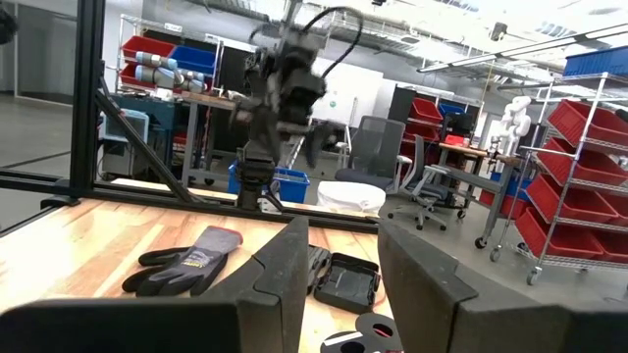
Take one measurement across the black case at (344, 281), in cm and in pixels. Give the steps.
Real size ≈ 9.0 cm
Opposite edges: (323, 275), (375, 291)
Size in pixels = √((375 - 323)² + (291 - 275)²) = 54 px
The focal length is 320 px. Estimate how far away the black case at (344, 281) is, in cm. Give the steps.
Depth = focal length · real size / size in pixels = 320 · 9.0 / 54 = 53.3 cm
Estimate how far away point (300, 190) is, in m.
2.174
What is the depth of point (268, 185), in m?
0.771
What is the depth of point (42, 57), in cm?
509.8
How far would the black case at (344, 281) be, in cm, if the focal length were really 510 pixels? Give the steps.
Depth = focal length · real size / size in pixels = 510 · 9.0 / 54 = 85.0 cm
